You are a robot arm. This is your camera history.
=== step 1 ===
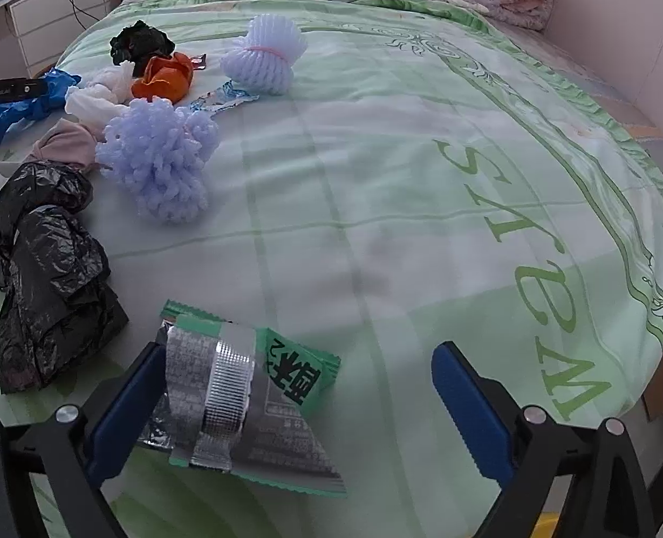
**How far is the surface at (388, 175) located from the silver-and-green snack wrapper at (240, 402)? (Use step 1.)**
approx 0.165m

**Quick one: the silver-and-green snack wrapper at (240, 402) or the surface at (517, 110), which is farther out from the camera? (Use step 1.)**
The surface at (517, 110), it's more distant.

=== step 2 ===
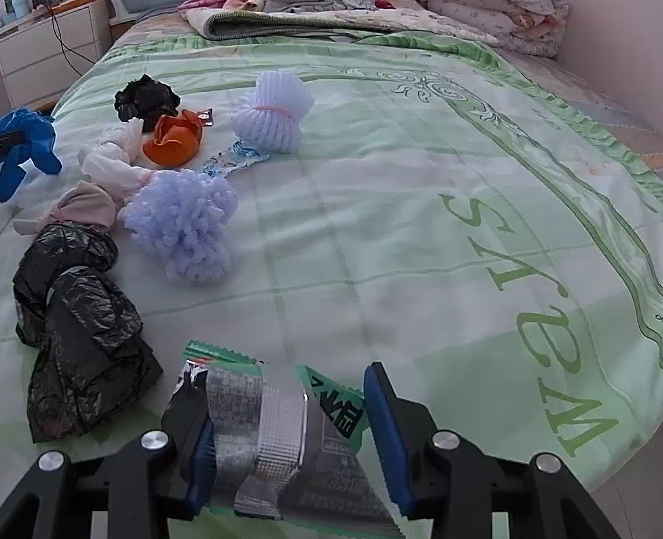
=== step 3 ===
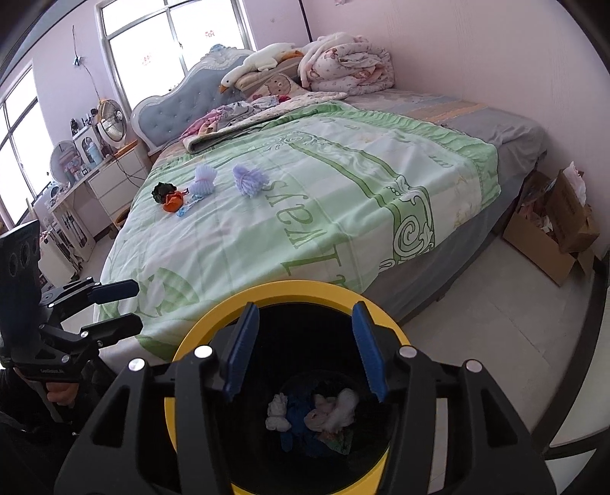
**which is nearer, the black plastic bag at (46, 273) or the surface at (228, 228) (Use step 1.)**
The black plastic bag at (46, 273) sits closer.

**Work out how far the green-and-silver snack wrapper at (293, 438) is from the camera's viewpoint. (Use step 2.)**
Its depth is about 0.095m.

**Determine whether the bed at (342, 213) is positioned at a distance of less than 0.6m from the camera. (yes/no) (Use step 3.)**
Yes.

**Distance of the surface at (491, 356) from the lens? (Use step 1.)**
0.155m, roughly.

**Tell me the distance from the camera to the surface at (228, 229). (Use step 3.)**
Depth: 0.385m.

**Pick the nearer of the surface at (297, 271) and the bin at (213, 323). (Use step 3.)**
The bin at (213, 323) is nearer the lens.

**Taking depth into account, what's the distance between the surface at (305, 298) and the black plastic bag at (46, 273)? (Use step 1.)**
Roughly 0.113m.

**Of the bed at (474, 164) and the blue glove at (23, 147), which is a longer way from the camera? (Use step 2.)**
The bed.

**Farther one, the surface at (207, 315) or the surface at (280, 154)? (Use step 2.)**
The surface at (280, 154) is more distant.

